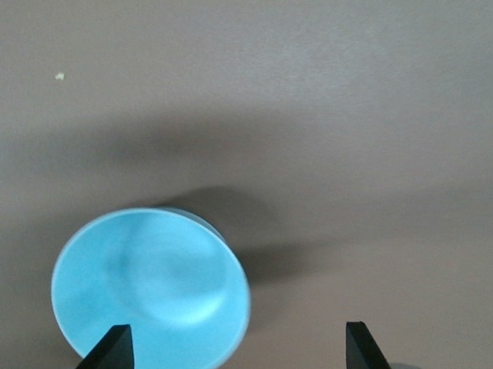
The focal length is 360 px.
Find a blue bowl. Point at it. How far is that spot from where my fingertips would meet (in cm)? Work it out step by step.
Where the fingertips would meet: at (239, 331), depth: about 16.4 cm
Blue bowl: at (154, 270), depth: about 26.1 cm
Ahead = object depth - fingertip depth = 26.1 - 16.4 = 9.7 cm
Right of the fingertips: about -6.8 cm
Down from the fingertips: about -0.8 cm
Total distance = sqrt(ahead^2 + right^2 + down^2) = sqrt(9.7^2 + (-6.8)^2 + (-0.8)^2) = 11.9 cm
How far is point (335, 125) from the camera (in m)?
0.242
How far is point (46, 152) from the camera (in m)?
0.243
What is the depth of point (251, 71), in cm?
23.3
